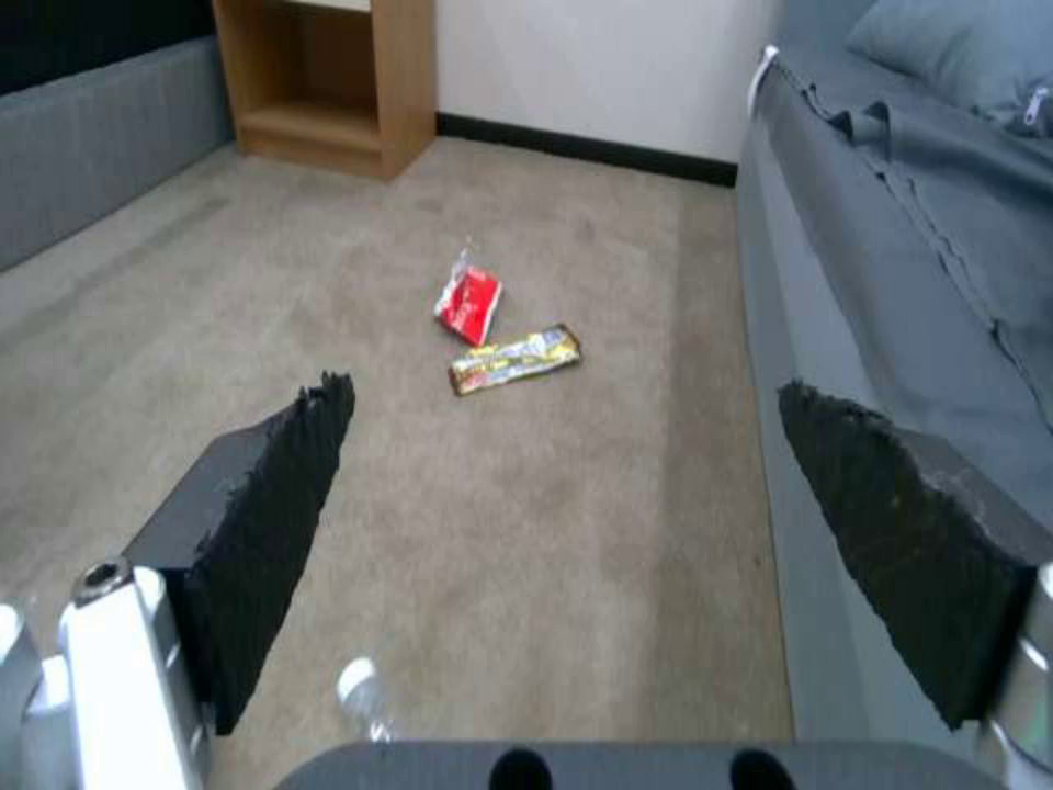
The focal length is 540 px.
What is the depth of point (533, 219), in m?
1.193
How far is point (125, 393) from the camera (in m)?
0.733
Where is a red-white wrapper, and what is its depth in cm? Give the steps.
Position in the image: (470, 307)
Edge pixels: (445, 285), (496, 311)
Size in the image = √((496 − 445)² + (311 − 285)²) = 57 px
True size ≈ 9.2 cm
Depth = focal length × true size / size in the image = 540 × 9.2 / 57 = 87.2 cm
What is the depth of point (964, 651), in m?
0.079
